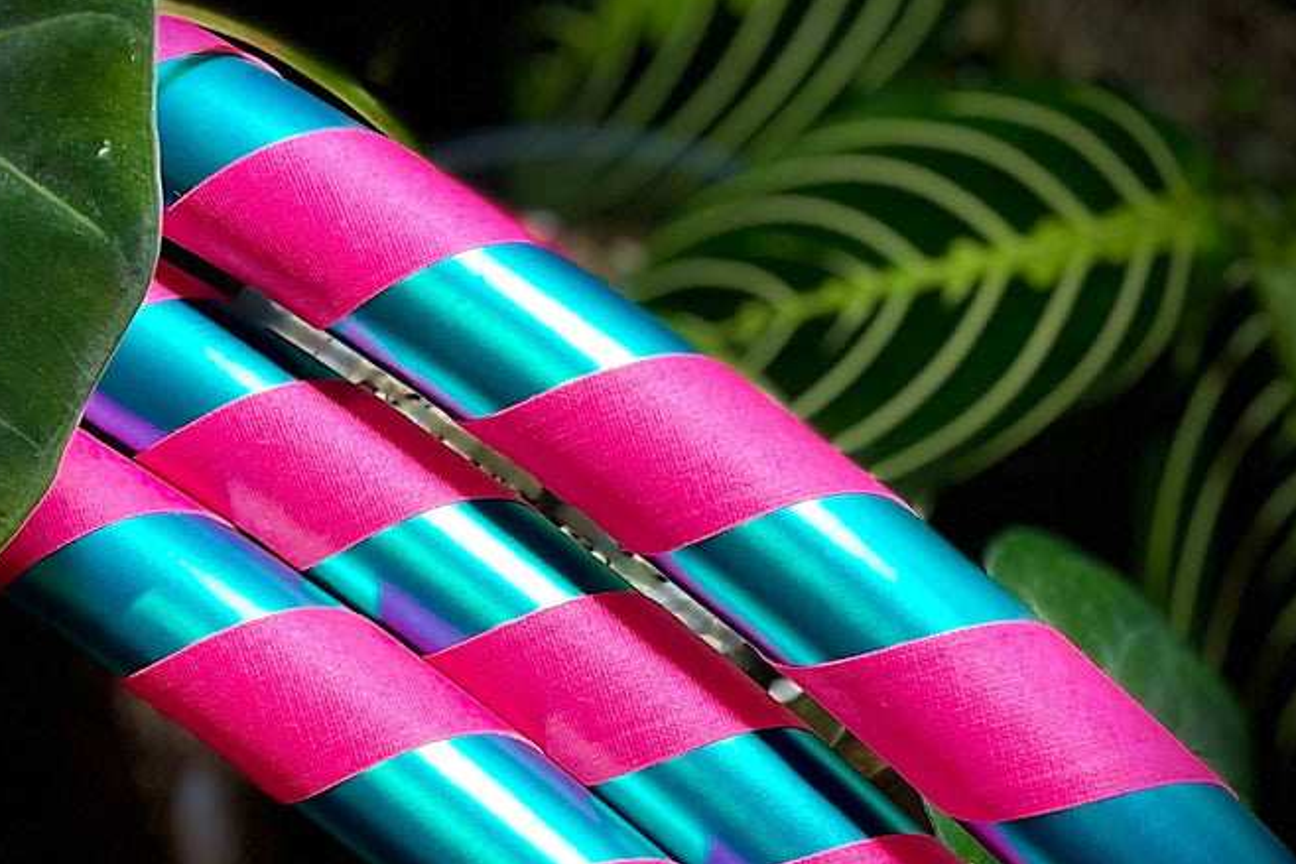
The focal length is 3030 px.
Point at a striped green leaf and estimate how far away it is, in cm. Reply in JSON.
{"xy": [948, 268], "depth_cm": 41.0}
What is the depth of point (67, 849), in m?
0.43
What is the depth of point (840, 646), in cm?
25.9
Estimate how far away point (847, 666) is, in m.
0.26
